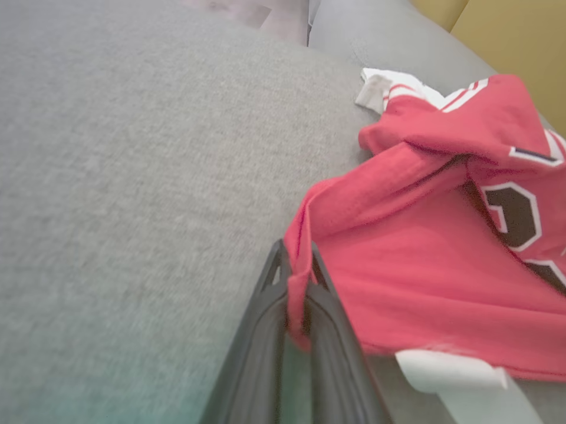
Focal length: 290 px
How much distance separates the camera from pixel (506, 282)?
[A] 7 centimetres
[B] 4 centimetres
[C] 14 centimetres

C

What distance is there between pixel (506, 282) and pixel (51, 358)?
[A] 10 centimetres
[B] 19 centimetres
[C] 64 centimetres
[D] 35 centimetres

B

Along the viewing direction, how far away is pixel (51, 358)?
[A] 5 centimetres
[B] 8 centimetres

B

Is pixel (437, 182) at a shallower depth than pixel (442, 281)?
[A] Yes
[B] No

B

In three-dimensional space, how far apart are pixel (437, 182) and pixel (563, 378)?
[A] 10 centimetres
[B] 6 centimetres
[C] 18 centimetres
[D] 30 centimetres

A

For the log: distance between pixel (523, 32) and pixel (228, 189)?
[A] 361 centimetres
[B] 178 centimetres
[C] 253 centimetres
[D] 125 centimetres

D

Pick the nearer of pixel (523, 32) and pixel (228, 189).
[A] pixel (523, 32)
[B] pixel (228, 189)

B

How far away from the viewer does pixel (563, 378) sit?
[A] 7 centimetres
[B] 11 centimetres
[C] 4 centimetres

B

